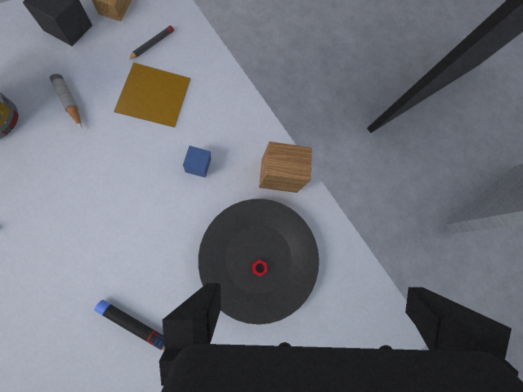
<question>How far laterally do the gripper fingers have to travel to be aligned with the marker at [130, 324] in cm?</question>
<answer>19.2 to the left</answer>
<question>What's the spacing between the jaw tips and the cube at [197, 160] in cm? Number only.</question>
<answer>27.7</answer>
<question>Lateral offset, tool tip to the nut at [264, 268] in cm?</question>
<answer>3.1 to the left</answer>
